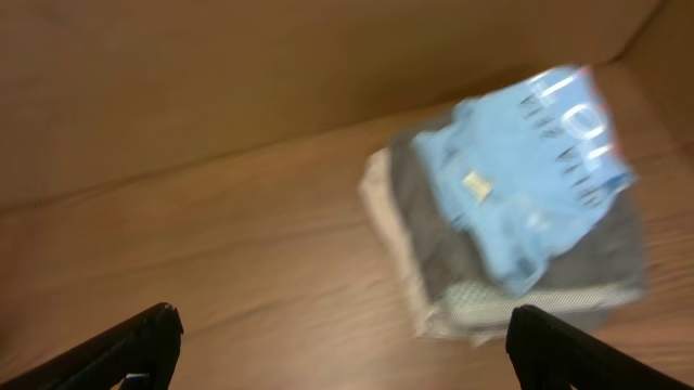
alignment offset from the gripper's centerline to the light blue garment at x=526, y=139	right 19.4 cm and down 3.2 cm
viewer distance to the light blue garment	37.6 cm
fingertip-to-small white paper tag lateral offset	right 14.2 cm
